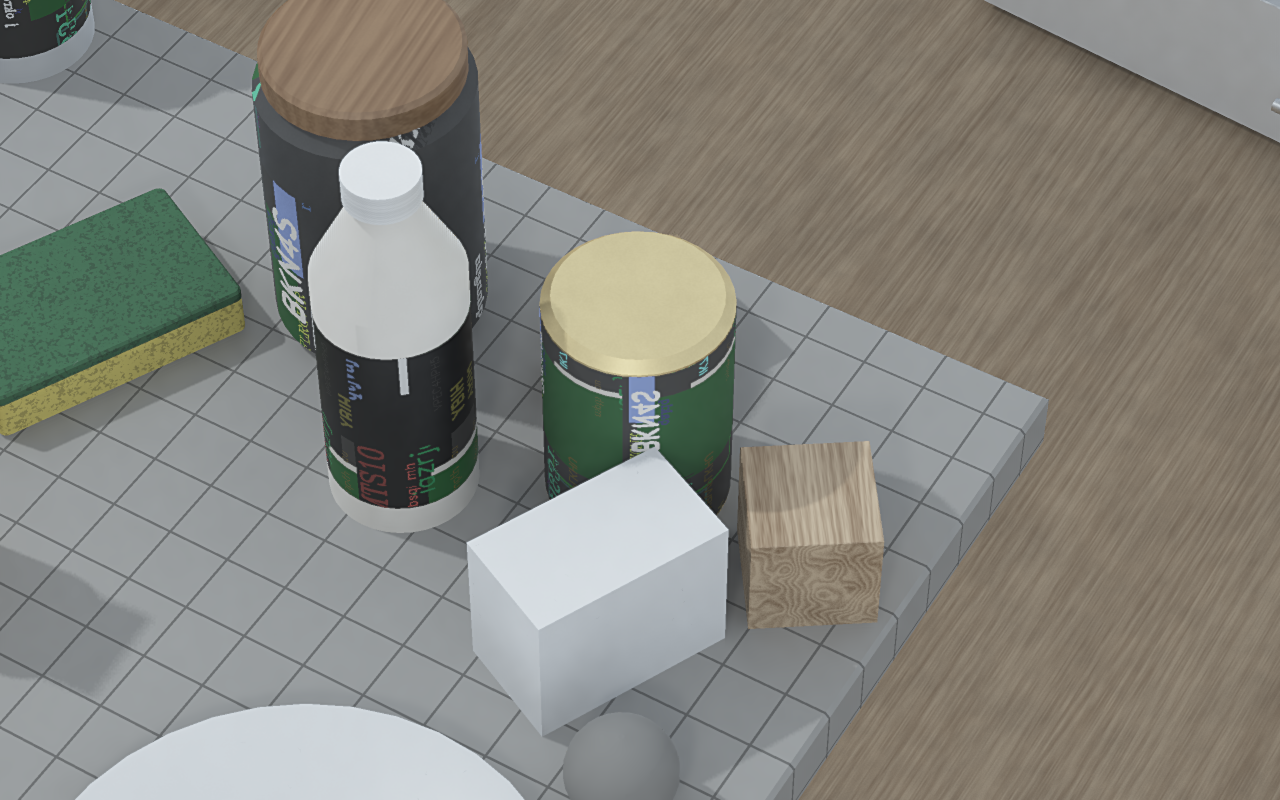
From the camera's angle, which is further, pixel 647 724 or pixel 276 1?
pixel 276 1

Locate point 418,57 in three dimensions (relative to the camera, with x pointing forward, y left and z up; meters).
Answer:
(1.309, 0.085, 0.132)

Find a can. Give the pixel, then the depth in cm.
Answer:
(638,361), 125.3 cm

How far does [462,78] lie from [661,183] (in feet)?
4.557

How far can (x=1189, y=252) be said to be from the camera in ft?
8.691

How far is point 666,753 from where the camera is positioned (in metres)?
1.227

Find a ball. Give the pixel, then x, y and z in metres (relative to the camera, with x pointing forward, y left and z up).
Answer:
[621, 760], at (1.218, 0.007, -0.129)

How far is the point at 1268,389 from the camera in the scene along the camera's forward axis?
2.555 meters

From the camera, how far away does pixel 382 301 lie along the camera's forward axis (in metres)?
1.247

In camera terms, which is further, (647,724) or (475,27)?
(475,27)

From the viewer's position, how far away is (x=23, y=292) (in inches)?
54.81

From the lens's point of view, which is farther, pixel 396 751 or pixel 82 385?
pixel 82 385

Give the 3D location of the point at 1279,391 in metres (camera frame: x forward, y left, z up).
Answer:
(2.553, -0.480, 0.006)

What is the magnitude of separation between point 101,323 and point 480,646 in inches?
8.66

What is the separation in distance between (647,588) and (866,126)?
5.018 feet

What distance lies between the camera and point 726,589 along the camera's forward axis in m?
1.284

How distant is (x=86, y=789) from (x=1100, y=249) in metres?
1.541

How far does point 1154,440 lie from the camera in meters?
2.521

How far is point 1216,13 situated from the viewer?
2668 millimetres
